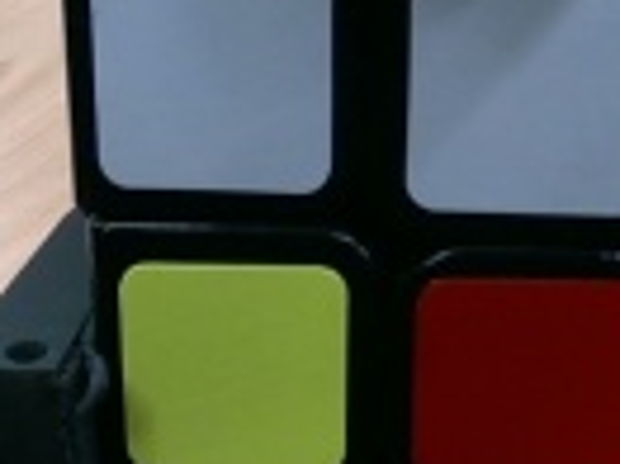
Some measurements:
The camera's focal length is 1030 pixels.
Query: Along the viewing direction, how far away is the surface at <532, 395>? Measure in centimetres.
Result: 7.5 centimetres
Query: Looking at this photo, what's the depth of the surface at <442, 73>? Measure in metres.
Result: 0.070 metres
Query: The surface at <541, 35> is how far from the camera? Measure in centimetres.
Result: 6.8 centimetres
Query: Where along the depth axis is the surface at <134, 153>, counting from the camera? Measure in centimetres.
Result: 7.4 centimetres
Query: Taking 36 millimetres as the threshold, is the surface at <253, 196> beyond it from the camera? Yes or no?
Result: yes
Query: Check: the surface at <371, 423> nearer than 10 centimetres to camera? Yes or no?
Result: yes
